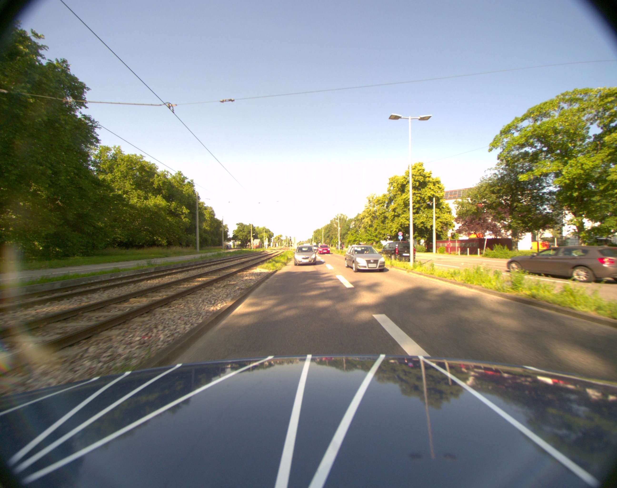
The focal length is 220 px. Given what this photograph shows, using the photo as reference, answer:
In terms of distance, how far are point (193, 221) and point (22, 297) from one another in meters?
56.4

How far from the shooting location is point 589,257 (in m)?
8.26

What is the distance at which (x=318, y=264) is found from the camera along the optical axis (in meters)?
19.5

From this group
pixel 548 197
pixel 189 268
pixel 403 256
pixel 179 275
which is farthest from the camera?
pixel 548 197

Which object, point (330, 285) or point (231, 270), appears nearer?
point (330, 285)

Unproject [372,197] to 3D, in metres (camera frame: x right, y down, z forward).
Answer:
(19.21, -14.97, 66.57)

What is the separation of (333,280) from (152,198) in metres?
51.9

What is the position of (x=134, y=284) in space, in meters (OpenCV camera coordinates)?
(-6.77, 1.47, 8.39)

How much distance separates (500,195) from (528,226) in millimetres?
4149

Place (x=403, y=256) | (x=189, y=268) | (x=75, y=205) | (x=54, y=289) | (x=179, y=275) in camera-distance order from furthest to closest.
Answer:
(x=75, y=205), (x=403, y=256), (x=189, y=268), (x=179, y=275), (x=54, y=289)

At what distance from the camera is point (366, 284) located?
9.12 meters

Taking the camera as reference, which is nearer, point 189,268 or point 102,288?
point 102,288

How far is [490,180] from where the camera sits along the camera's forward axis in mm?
23359

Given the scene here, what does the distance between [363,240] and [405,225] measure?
2371 centimetres

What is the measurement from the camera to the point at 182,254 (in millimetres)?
28038

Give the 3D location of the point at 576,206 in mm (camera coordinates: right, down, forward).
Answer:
(18917, -2780, 15342)

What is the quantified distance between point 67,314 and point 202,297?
9.46 ft

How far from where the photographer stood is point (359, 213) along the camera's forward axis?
72.6 meters

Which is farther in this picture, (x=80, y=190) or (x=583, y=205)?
(x=80, y=190)

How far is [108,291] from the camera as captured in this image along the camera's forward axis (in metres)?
7.23

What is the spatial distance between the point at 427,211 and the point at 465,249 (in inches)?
426

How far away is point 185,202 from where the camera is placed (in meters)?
52.6

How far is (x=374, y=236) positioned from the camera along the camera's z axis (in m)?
65.5
